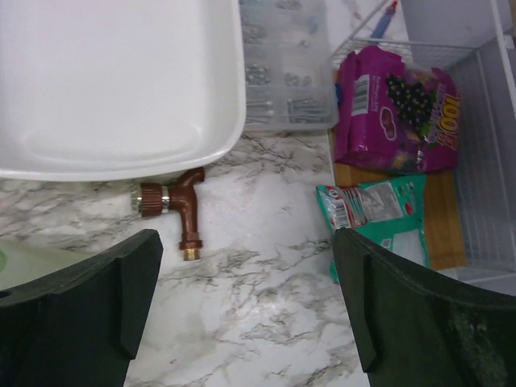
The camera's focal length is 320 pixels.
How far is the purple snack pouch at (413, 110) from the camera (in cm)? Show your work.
True size ≈ 15.0 cm
Edges: (340, 107), (459, 113)
Apparent size = √((459 - 340)² + (113 - 107)²) = 119 px
Distance from the camera = focal length × true size / apparent size = 320 × 15.0 / 119 = 40.3 cm
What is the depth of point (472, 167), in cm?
44.0
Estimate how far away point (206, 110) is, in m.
0.39
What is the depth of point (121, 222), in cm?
35.6
